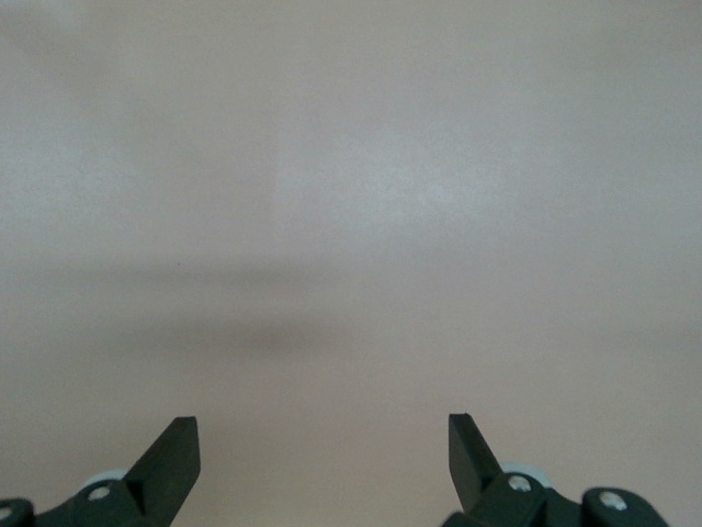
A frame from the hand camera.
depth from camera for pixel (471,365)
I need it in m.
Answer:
Around 0.610 metres.
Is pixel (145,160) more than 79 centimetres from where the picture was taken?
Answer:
no
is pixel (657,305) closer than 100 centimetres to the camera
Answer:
yes
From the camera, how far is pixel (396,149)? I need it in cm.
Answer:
That's 57.3 centimetres.
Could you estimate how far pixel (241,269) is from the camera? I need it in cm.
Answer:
Estimated at 58.5 centimetres.
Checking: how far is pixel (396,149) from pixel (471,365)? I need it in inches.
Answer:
Somewhere around 12.7 inches.
